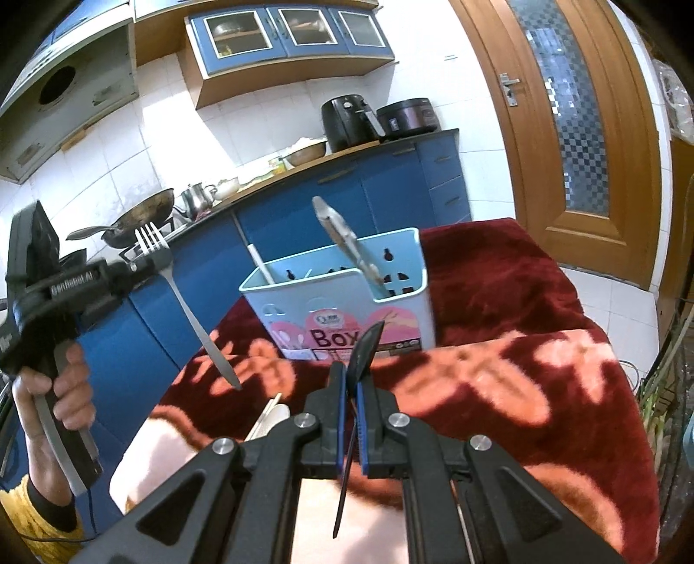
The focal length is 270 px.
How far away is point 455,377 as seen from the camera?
0.214 metres

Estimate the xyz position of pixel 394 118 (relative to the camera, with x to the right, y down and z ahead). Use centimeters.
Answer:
(24.4, -94.3, 112.7)

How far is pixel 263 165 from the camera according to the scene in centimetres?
114.1

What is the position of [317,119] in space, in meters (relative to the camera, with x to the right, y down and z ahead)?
(-0.170, -1.014, 1.230)

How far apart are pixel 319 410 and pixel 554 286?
304 mm

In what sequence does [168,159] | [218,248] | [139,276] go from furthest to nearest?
[168,159], [218,248], [139,276]

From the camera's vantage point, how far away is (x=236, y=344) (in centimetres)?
41.3

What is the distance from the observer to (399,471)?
0.205 feet

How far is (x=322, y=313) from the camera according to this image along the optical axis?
254mm

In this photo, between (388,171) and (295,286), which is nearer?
(295,286)

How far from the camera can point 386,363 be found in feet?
0.851

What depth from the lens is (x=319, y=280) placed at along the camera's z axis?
231 millimetres

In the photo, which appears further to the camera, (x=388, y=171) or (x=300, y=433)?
(x=388, y=171)

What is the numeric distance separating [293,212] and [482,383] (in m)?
0.741

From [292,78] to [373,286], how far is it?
1402 millimetres

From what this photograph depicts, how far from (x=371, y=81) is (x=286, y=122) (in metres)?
0.706

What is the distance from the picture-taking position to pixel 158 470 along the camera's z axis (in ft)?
0.689

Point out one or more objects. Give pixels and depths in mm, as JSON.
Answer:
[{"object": "light blue utensil box", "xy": [347, 294], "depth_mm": 235}, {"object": "black spoon", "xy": [367, 346], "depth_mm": 114}, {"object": "white stick", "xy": [260, 264], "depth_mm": 313}, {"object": "red flowered cloth", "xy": [499, 372], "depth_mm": 197}, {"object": "metal utensil", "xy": [347, 242], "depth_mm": 263}]
